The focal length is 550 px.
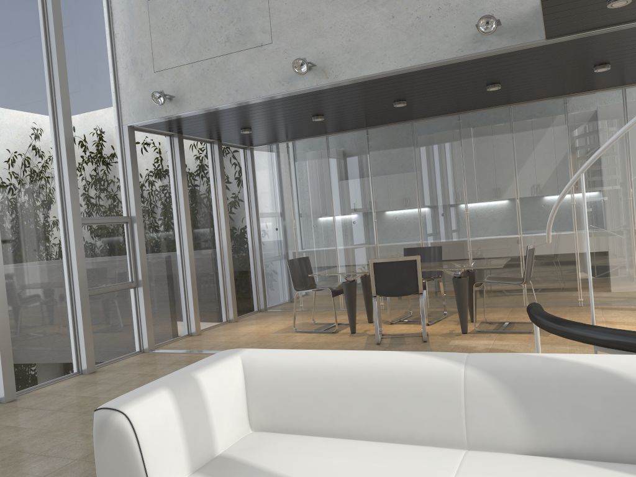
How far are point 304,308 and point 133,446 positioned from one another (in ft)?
21.9

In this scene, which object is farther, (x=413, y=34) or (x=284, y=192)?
(x=284, y=192)

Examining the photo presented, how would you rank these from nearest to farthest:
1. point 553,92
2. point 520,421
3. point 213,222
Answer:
point 520,421 → point 553,92 → point 213,222

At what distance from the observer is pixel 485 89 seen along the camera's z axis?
625 cm

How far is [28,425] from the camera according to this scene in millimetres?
4170

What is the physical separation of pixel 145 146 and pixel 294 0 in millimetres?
2668

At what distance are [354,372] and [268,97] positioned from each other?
153 inches

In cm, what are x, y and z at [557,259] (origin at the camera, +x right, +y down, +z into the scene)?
(311, 28, 715)

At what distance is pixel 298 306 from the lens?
28.7 feet

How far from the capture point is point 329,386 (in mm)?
2468

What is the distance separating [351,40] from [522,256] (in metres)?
3.84

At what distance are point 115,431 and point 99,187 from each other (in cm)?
462

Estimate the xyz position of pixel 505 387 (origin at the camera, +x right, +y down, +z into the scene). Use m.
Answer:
(0.74, 0.59, 2.16)

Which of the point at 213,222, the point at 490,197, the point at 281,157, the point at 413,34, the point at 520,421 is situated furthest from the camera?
the point at 281,157

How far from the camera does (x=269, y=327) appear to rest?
7.49 metres

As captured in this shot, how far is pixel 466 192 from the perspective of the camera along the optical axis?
7.56 m

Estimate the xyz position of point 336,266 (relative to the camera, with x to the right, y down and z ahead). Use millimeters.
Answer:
(292, 425, 8476)

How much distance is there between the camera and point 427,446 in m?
2.29

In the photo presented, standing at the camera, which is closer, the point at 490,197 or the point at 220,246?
the point at 490,197

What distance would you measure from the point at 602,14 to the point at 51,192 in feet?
17.0

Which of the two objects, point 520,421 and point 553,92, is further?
point 553,92

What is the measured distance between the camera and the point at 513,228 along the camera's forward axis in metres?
7.38

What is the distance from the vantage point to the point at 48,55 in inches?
222
